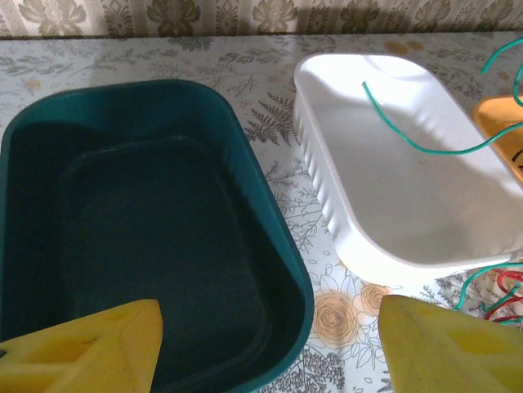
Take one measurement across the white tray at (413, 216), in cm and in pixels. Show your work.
Actual span ≈ 16.3 cm
Edges: (314, 188), (482, 137)
Span in pixels = √((482 - 314)² + (188 - 137)²) = 176 px
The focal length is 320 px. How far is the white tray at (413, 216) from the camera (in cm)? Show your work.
Distance from the camera = focal length · actual span / span in pixels = 320 · 16.3 / 176 = 29.6 cm
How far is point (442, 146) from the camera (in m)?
0.330
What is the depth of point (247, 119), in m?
0.354
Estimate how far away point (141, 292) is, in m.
0.231
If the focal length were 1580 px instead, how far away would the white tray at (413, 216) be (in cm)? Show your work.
Distance from the camera = focal length · actual span / span in pixels = 1580 · 16.3 / 176 = 146.3 cm
